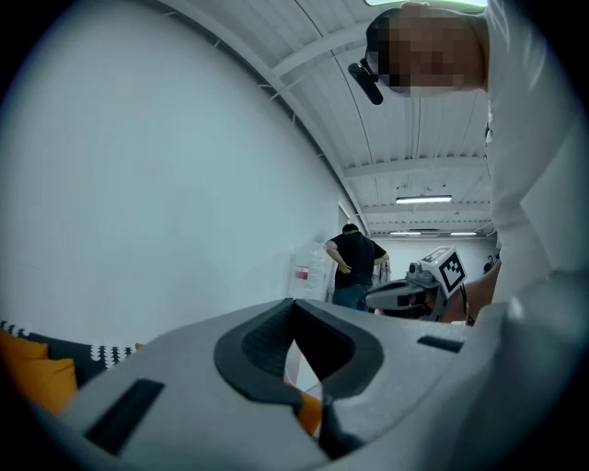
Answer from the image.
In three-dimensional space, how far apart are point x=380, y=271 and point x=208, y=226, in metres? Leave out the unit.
2.457
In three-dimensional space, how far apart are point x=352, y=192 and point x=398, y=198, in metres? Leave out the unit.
0.986
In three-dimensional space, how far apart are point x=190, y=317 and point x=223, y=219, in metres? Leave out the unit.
0.594
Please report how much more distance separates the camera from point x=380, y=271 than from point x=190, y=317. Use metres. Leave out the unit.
1.489
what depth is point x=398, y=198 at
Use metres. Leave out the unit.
2.388
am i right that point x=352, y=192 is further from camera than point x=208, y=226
Yes
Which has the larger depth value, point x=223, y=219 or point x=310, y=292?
point x=310, y=292
